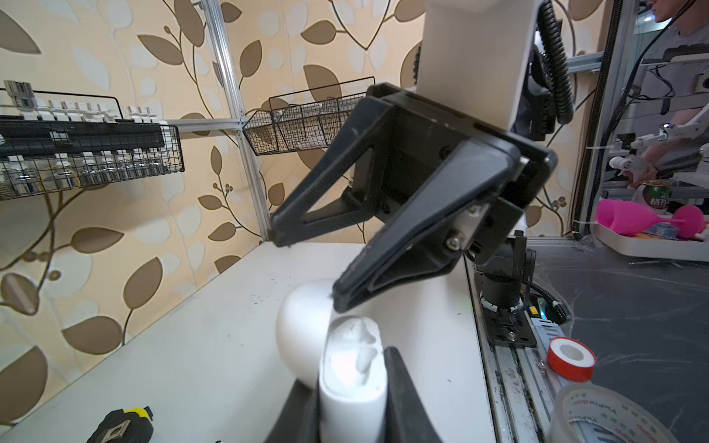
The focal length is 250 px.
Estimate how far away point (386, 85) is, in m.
0.144
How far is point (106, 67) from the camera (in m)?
0.535
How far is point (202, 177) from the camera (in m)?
0.748
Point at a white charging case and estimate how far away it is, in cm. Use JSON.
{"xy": [353, 407], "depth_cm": 6.4}
